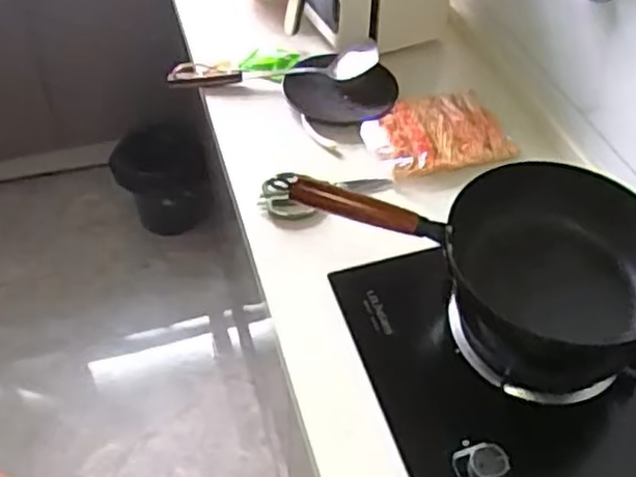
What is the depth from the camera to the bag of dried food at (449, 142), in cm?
124.5
